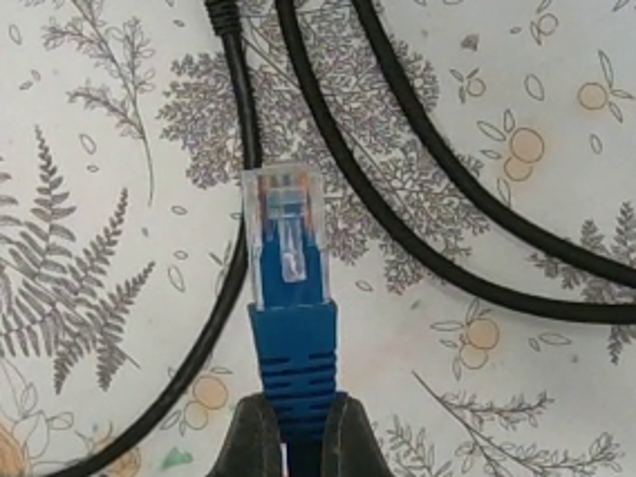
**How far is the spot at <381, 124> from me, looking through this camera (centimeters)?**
It's about 28.9 centimeters away.

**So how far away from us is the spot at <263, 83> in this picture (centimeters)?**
Estimated at 30.1 centimeters.

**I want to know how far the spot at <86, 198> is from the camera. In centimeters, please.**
The depth is 31.7 centimeters.

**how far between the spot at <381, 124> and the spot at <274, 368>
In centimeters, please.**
roughly 16.6 centimeters

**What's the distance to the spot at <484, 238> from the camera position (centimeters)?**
The spot at <484, 238> sits about 27.7 centimeters away.

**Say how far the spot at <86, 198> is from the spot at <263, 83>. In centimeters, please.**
Around 7.7 centimeters, point to point.

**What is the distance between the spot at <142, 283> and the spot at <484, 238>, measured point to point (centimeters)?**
That's roughly 12.0 centimeters.

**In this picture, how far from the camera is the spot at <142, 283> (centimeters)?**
I'd estimate 31.0 centimeters.

